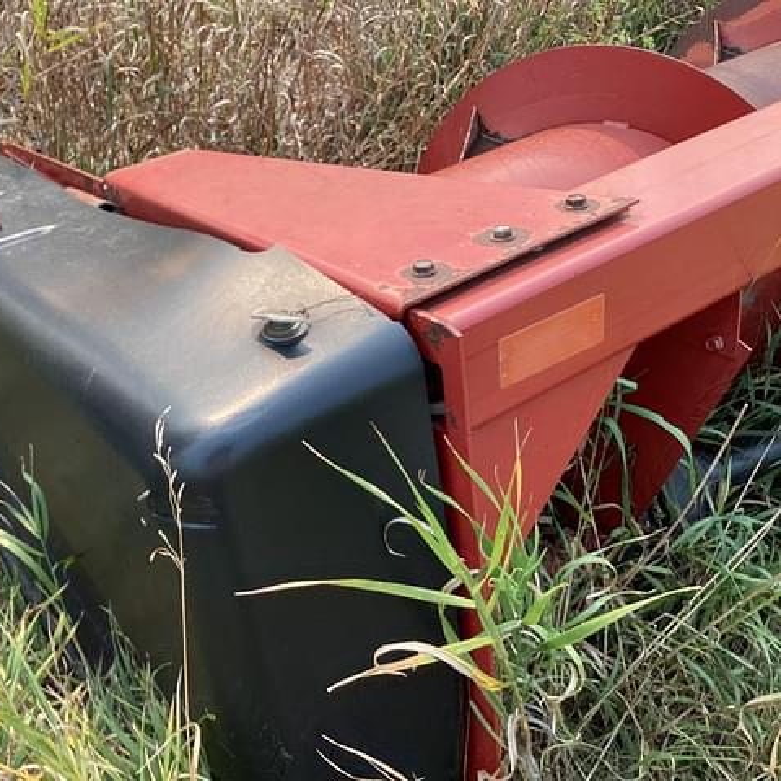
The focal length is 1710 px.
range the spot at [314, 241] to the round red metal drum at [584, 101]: 76 centimetres
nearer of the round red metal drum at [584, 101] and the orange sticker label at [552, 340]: The orange sticker label
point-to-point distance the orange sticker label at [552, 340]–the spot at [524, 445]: 12 centimetres
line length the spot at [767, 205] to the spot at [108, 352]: 79 centimetres
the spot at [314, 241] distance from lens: 191 centimetres
